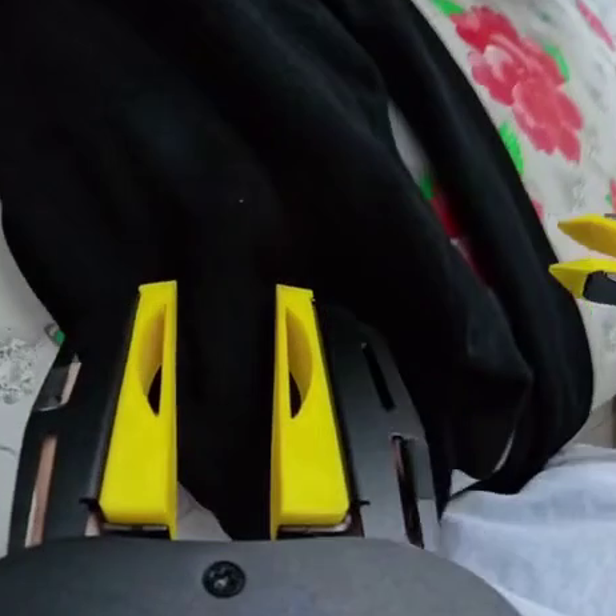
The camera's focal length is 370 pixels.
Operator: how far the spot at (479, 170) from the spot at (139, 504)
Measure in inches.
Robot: 11.7 in
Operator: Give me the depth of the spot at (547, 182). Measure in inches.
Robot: 13.6 in
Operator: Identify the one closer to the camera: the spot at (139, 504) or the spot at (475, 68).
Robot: the spot at (139, 504)
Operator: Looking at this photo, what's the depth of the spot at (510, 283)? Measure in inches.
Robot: 10.5 in
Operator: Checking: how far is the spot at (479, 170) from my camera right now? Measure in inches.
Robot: 10.4 in
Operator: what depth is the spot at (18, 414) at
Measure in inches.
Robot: 6.4 in
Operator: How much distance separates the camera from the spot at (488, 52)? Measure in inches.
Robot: 13.8 in
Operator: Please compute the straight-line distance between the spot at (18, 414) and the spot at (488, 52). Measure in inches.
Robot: 21.5 in
